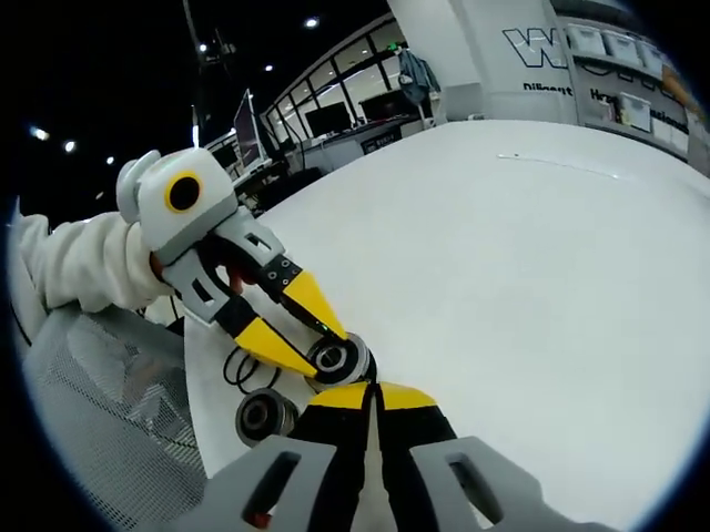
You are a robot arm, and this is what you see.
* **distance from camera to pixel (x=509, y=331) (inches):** 4.7
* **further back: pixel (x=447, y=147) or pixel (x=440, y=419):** pixel (x=447, y=147)
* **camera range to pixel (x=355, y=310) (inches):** 7.1
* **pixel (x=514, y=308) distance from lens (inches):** 5.1
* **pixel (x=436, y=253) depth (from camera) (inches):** 7.9
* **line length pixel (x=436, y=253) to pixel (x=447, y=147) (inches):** 17.0
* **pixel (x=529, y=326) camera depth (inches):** 4.5
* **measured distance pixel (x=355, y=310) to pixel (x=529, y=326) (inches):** 4.9
